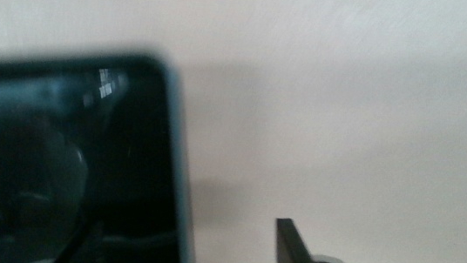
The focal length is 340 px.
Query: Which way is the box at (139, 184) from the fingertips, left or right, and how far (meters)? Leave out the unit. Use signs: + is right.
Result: -0.039
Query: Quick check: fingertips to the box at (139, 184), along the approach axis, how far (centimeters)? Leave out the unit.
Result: 7.4
